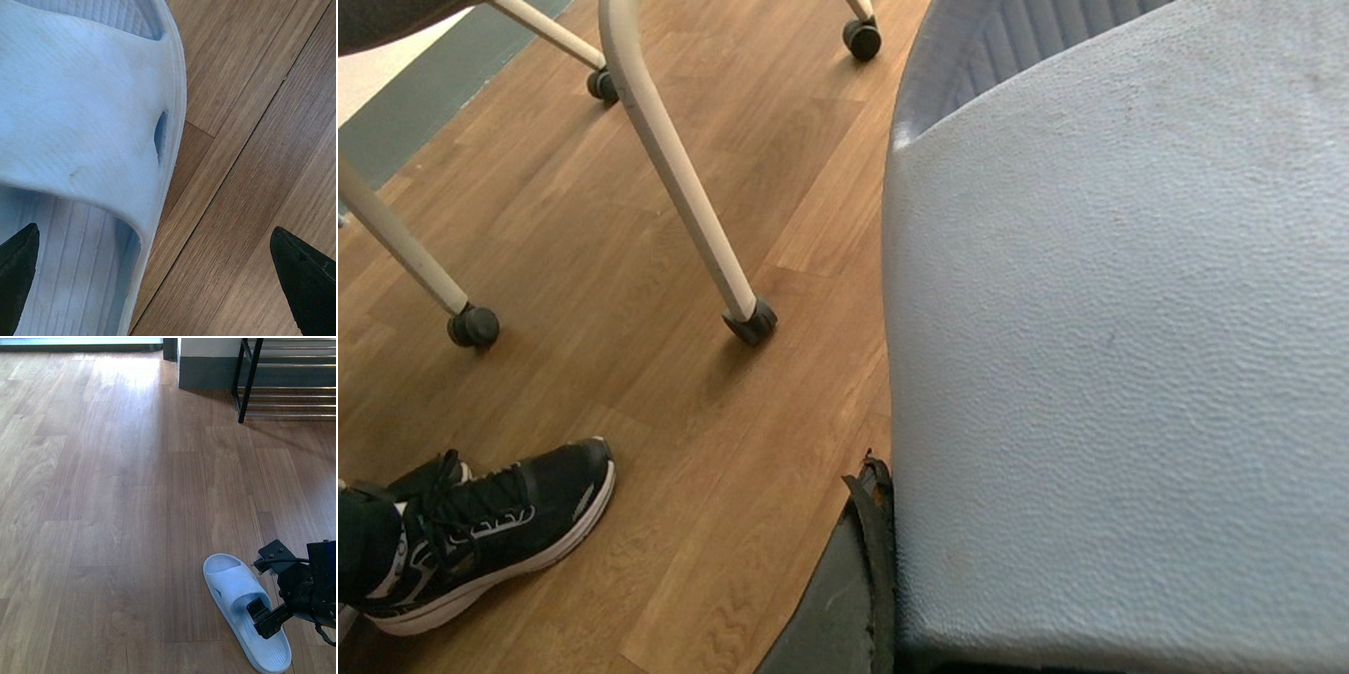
Figure out whether the strap at pixel <62, 104> lies left or right of the hand.
=> Left
vertical distance from gripper axis to the strap at pixel <62, 104> (tool frame)? (Unit: m)
=> Up by 0.044 m
The strap at pixel <62, 104>: still ahead of the fingertips after they advance 0.03 m in the direction they face?
=> No
